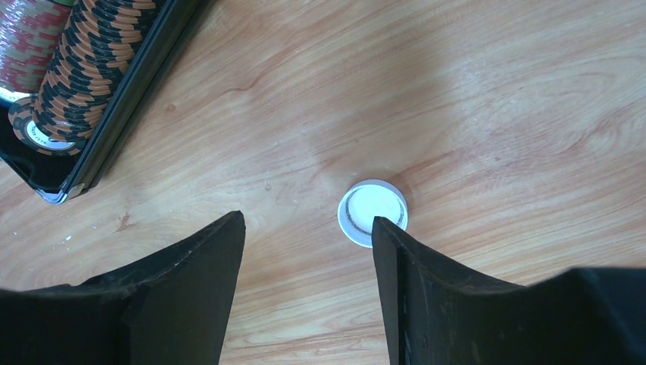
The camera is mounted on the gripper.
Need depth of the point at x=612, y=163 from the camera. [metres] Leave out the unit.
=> 0.156
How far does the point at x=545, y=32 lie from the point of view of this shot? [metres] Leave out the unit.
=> 0.147
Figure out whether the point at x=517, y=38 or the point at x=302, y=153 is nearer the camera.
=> point at x=517, y=38
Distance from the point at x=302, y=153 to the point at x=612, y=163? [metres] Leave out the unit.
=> 0.158
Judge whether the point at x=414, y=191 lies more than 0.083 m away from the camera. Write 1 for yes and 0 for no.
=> 1
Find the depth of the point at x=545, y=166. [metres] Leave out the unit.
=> 0.164
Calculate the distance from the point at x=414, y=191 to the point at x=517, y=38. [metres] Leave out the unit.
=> 0.090
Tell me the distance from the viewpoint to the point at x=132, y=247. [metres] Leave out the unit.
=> 0.271
